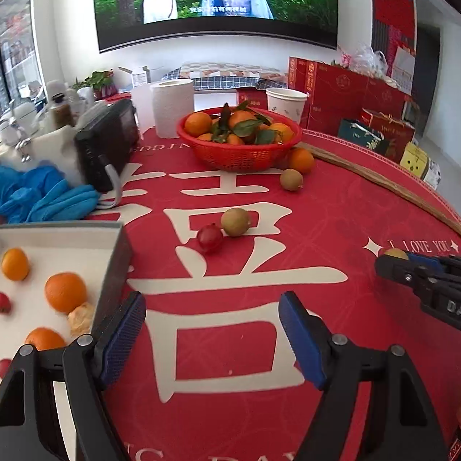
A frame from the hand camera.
check: width of the brown kiwi-like fruit at (x=236, y=223) < 1 cm? Return a boolean.
false

how wide would u say the small red tomato at (x=210, y=237) is
Round it. Use a full sentence.
In reality, the small red tomato at (x=210, y=237) is 2 cm wide.

Give me the depth of the brown kiwi-like fruit at (x=236, y=223). Round it. Use a full sentence.
Seen from the camera, the brown kiwi-like fruit at (x=236, y=223) lies at a depth of 19 cm.

From the brown kiwi-like fruit at (x=236, y=223), how far is the small red tomato at (x=210, y=237)? Round it. Use a full sentence.
The 3D distance between the brown kiwi-like fruit at (x=236, y=223) and the small red tomato at (x=210, y=237) comes to 3 cm.

